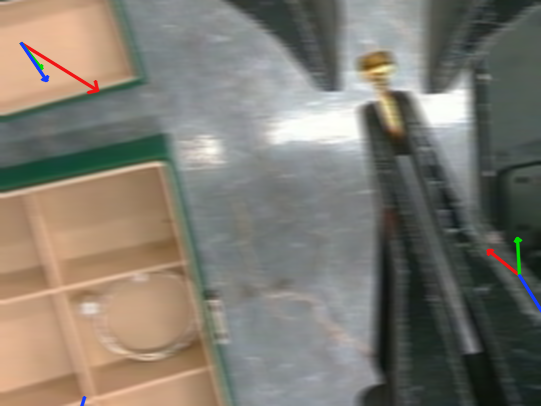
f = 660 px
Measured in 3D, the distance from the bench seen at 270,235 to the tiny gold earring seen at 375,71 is 0.339m.
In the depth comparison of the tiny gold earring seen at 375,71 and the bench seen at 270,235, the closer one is the tiny gold earring.
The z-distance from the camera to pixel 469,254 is 0.134m.
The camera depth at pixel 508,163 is 0.490m.
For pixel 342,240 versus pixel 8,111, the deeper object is pixel 342,240.
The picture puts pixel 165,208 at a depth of 0.456m.
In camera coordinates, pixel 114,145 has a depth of 0.440m.
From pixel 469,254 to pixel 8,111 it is 0.349m.
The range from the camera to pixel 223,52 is 0.438m.
